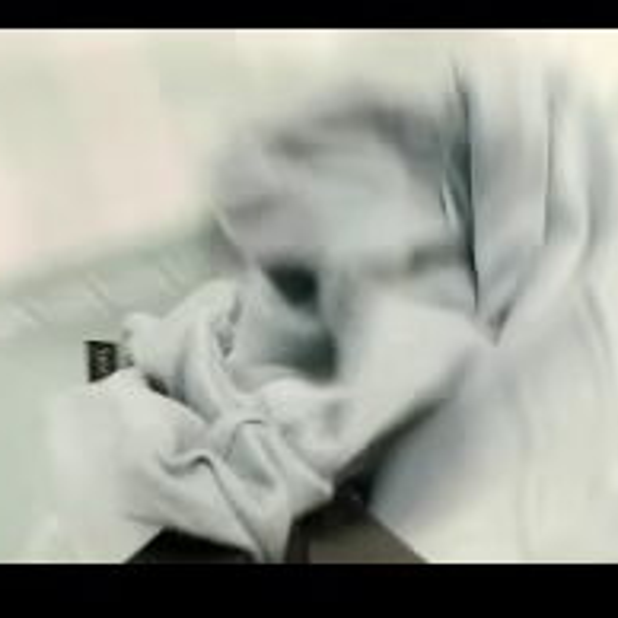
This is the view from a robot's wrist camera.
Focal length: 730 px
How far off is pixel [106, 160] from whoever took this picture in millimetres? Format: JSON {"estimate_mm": 337}
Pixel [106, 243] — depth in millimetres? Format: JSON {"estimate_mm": 341}
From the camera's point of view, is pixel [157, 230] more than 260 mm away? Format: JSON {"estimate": true}
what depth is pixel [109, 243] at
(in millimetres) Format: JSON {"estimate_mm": 341}
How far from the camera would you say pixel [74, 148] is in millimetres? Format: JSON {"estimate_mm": 337}
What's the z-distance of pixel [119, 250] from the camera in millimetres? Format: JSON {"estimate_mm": 341}
